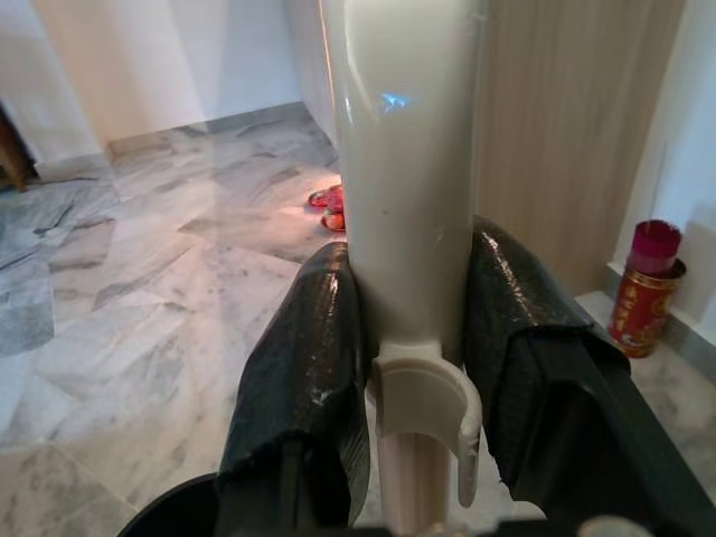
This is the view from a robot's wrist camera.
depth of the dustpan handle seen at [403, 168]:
7 centimetres
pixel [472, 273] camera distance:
7 centimetres
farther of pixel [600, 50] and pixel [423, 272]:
Pixel [600, 50]
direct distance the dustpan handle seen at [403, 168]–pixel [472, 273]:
2 centimetres
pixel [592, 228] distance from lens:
103 centimetres
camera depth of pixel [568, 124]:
86 centimetres
